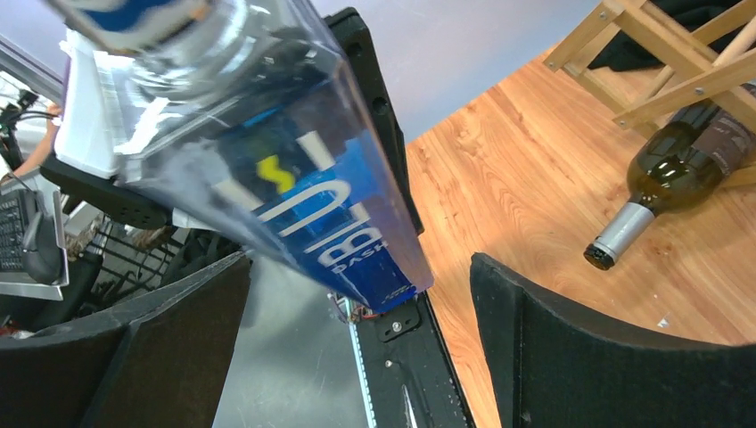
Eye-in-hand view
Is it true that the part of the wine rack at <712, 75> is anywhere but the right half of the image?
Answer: no
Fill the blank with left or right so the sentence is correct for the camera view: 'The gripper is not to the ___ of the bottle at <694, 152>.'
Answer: right
